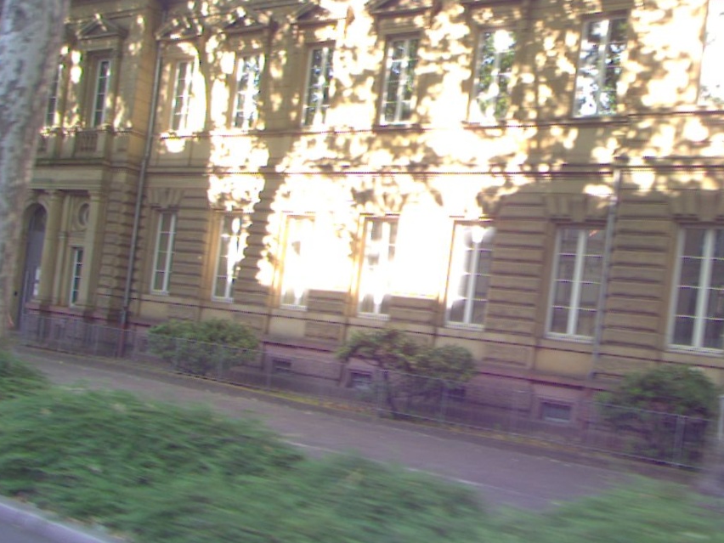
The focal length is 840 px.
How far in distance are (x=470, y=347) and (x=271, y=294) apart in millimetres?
5968

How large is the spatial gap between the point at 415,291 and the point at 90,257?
1056 centimetres

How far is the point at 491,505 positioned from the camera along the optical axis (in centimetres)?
829

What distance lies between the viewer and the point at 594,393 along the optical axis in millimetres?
15339

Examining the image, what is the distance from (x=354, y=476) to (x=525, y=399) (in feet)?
36.9

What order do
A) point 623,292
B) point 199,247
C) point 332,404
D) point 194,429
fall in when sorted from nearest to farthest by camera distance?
point 194,429 < point 623,292 < point 332,404 < point 199,247

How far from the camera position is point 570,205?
16674mm

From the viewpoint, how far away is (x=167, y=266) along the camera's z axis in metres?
24.6

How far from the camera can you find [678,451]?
1161 cm

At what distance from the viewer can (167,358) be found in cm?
1938

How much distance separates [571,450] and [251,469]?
8.51 metres

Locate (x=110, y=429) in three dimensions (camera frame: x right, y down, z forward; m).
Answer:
(-1.91, 1.18, 6.65)

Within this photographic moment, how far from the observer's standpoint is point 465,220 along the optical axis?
1840cm

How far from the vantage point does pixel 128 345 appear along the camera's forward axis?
24.4m

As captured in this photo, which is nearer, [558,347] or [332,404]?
[558,347]

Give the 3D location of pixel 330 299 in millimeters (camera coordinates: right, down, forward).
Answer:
(-721, 658, 20251)

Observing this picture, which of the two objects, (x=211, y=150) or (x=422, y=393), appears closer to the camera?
(x=422, y=393)

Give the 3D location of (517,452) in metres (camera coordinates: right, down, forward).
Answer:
(2.45, 2.74, 12.86)

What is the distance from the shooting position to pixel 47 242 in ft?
85.3

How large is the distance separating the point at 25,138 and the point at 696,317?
11064 millimetres

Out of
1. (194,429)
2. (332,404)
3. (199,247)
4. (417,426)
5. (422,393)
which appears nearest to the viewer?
(194,429)

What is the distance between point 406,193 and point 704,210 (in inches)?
274

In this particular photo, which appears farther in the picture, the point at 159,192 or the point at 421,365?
the point at 159,192
